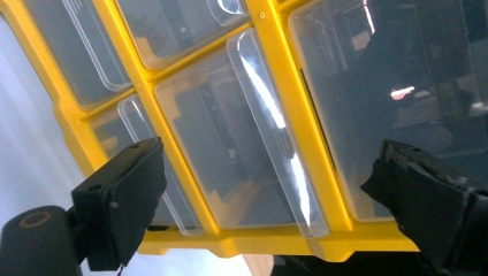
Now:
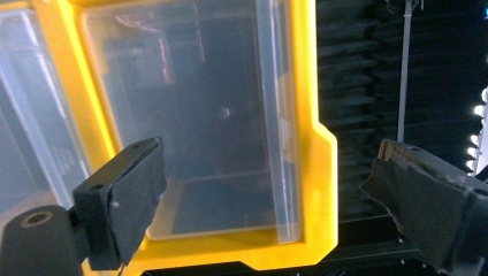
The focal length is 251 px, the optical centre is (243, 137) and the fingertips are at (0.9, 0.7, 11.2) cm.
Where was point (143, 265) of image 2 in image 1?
[352, 245]
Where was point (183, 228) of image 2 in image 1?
[382, 211]
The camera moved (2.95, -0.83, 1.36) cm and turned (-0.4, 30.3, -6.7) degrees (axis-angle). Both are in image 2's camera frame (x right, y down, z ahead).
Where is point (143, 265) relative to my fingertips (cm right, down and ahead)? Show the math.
Same point in image 1: (352, 245)
Lens distortion: small
With the camera's turn undone = (352, 245) rotated by (0.4, -30.3, 6.7) degrees = (201, 240)
Parallax in x = 201 − 143 = 58 px
Pixels from centre = 201 − 243 = -42 px
Depth = (focal length × move right − pixels from centre × move ahead) ÷ parallax = (251 × 2.95 − (-42) × 1.36) ÷ 58 = (740.45 − (-57.12)) ÷ 58 = 797.57 ÷ 58 = 13.8 cm
Right of the camera = (x − centre x) × depth ÷ focal length = (143 − 243) × 13.8 ÷ 251 = -5.5 cm
Down from the camera = (y − centre y) × depth ÷ focal length = (265 − 137) × 13.8 ÷ 251 = 7.0 cm
Offset = (right, down, depth) − fingertips = (-5.5, 7.0, 13.8) − (0.9, 0.7, 11.2) = (-6.4, 6.3, 2.6) cm
Would closing now pinch that exact spot? no
